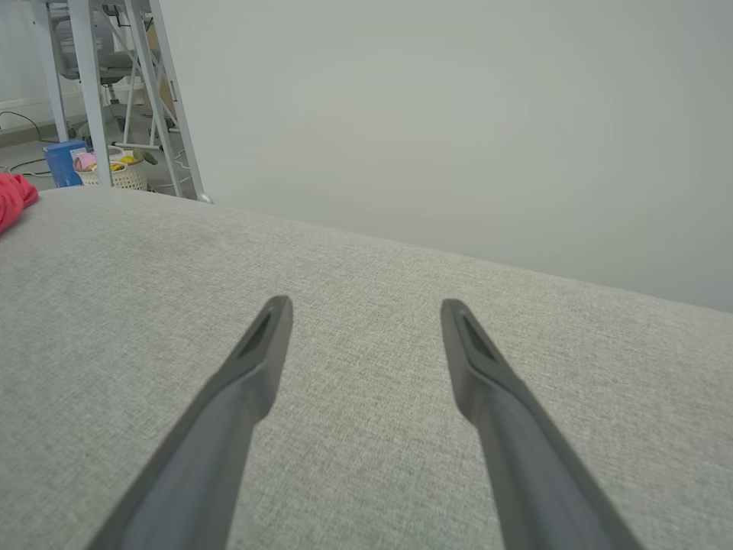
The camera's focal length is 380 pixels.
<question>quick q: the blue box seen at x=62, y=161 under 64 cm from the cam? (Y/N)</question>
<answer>N</answer>
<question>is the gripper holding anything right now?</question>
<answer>no, there's nothing between its fingers.</answer>
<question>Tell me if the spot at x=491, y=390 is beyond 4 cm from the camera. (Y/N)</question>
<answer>Y</answer>
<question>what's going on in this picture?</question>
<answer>two grey gripper fingers are held open over a mostly bare grey surface, with a pale panel behind it and some furniture and a basket off in the back left.</answer>
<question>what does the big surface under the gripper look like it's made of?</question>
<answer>grey woven fabric</answer>
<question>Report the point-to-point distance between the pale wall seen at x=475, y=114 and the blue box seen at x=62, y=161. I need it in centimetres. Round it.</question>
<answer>169 cm</answer>
